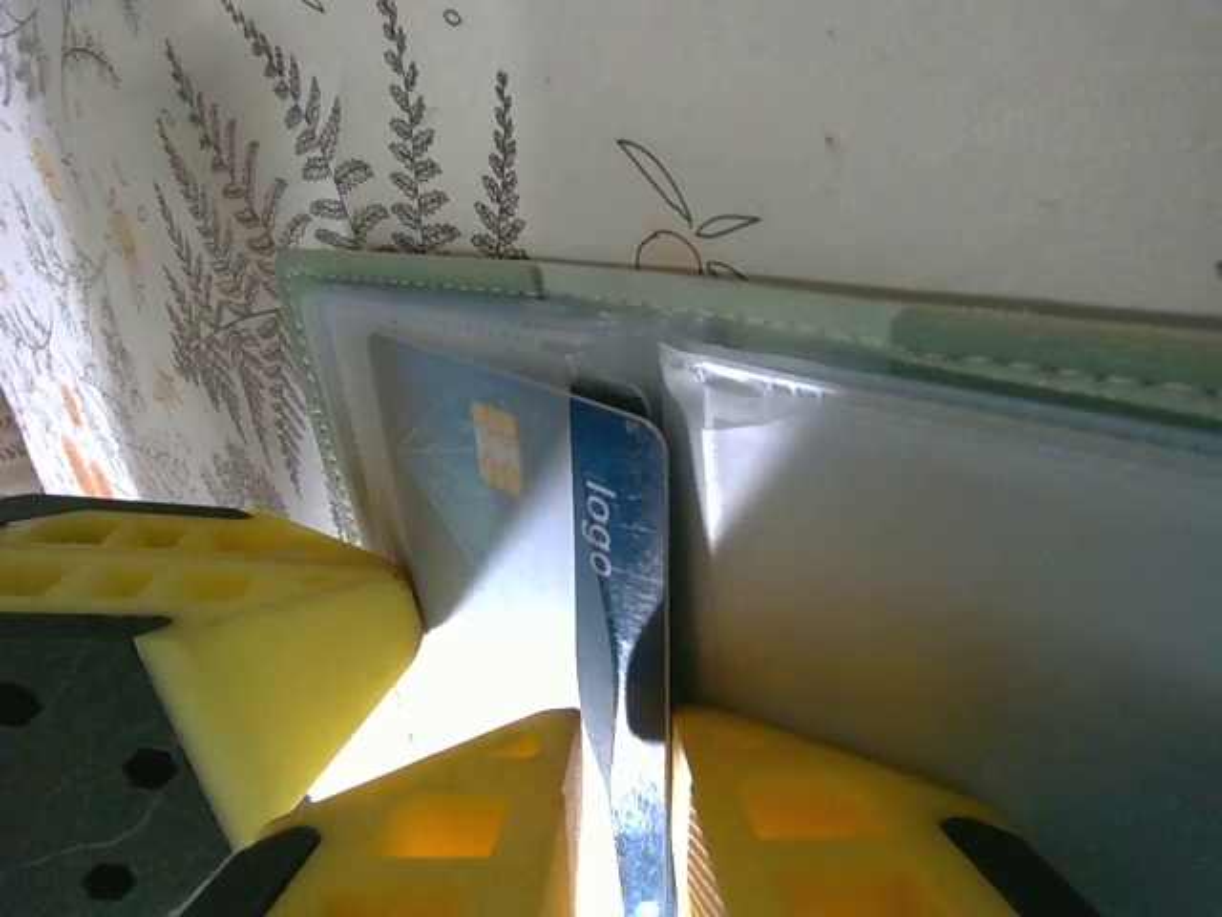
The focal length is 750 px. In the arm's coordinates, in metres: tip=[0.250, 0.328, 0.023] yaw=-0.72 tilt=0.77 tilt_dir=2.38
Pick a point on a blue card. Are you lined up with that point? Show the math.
Blue card: pixel (615, 553)
Spot straight below the gripper: (654, 719)
Gap right in the picture ≈ -0.007 m
Gap up in the picture ≈ 0.022 m
Picture right, in the arm's axes = (cos(yaw), sin(yaw)) = (cos(-0.72), sin(-0.72)) = (0.752, -0.659)
Picture up, in the arm's axes = (-sin(yaw), cos(yaw)) = (0.659, 0.752)
Move = gap right * picture right + gap up * picture up = -0.007 * (0.752, -0.659) + 0.022 * (0.659, 0.752) = (0.009, 0.021) m
Target = tip + move = (0.250, 0.328) + (0.009, 0.021) = (0.259, 0.349) m
Length of the move = sqrt(0.009^2 + 0.021^2) = 0.023 m
Lined up (within 0.02 m)? 0.023 >= 0.02, so no
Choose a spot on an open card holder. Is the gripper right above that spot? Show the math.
Open card holder: pixel (764, 302)
Spot straight below the gripper: (654, 719)
Gap right in the picture ≈ 0.011 m
Gap up in the picture ≈ 0.055 m
Picture right, in the arm's axes = (cos(yaw), sin(yaw)) = (cos(-0.72), sin(-0.72)) = (0.752, -0.659)
Picture up, in the arm's axes = (-sin(yaw), cos(yaw)) = (0.659, 0.752)
Move = gap right * picture right + gap up * picture up = 0.011 * (0.752, -0.659) + 0.055 * (0.659, 0.752) = (0.045, 0.034) m
Target = tip + move = (0.250, 0.328) + (0.045, 0.034) = (0.295, 0.362) m
Length of the move = sqrt(0.045^2 + 0.034^2) = 0.056 m
Lined up (within 0.02 m)? 0.056 >= 0.02, so no
